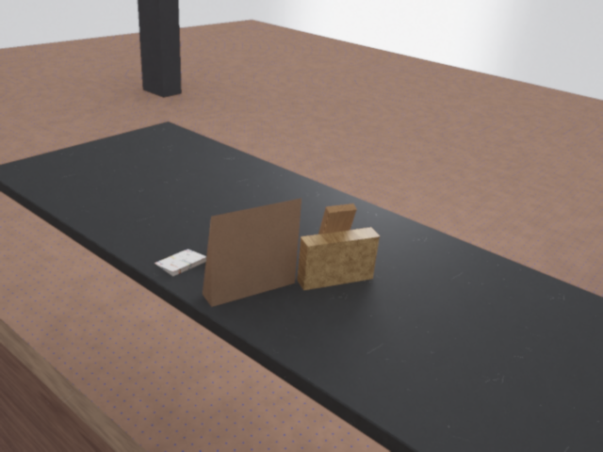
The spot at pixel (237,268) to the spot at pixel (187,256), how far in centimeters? 16.2
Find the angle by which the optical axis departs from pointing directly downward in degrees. 61
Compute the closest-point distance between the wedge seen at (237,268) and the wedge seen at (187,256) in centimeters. 7.4
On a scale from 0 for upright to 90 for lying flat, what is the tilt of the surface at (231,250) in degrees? 0
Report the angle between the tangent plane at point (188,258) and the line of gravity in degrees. 81
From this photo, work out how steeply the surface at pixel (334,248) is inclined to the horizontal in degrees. 89
